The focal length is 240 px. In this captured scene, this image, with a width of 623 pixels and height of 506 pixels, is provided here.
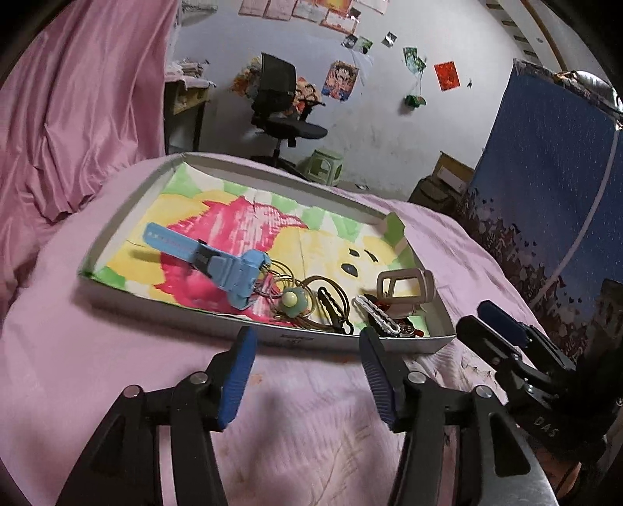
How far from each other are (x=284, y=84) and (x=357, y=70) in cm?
71.1

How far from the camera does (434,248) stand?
45.1 cm

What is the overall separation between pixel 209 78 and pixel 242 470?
6.927 ft

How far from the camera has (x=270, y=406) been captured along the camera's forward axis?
132mm

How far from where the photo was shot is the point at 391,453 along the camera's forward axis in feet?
0.420

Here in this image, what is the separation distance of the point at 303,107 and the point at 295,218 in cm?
181.6

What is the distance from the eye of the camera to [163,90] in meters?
0.511

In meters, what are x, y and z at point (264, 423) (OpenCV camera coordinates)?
(-0.026, 0.091, 0.121)

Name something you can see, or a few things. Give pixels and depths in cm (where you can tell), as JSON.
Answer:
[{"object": "pink bed", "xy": [117, 389]}, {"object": "pale bead", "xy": [290, 299], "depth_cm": 18.4}, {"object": "tray", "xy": [187, 311], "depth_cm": 13.2}]

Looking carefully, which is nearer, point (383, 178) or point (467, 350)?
point (467, 350)

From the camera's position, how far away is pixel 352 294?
9.76 inches

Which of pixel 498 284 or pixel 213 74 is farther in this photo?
pixel 213 74

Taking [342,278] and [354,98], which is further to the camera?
[354,98]

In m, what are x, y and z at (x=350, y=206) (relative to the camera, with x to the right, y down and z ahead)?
(0.069, -0.106, 0.378)

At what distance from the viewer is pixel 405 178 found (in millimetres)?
2367

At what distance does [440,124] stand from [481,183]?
1.474 m

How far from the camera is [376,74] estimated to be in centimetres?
152.3

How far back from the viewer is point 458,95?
170.7 centimetres
